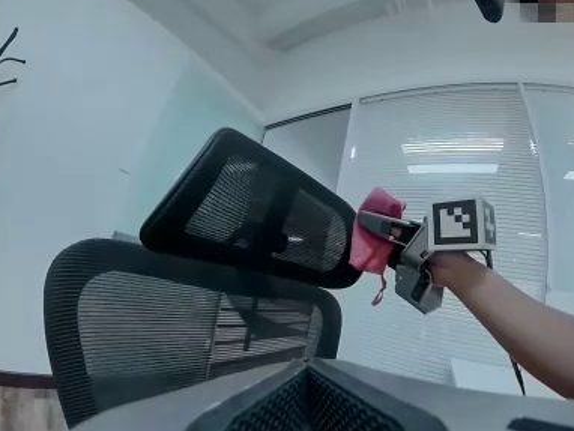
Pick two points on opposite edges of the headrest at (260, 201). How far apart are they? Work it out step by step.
Real size ≈ 17.2 cm
Edge pixels: (246, 270), (271, 152)
Size in pixels = √((271 − 246)² + (270 − 152)²) = 121 px
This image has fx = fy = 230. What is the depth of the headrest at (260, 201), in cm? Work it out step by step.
Distance = focal length × real size / size in pixels = 230 × 17.2 / 121 = 32.7 cm
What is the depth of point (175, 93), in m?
1.305
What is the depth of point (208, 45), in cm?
153.4
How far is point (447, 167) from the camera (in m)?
1.090
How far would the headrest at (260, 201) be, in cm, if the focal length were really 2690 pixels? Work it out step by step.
Distance = focal length × real size / size in pixels = 2690 × 17.2 / 121 = 382.4 cm
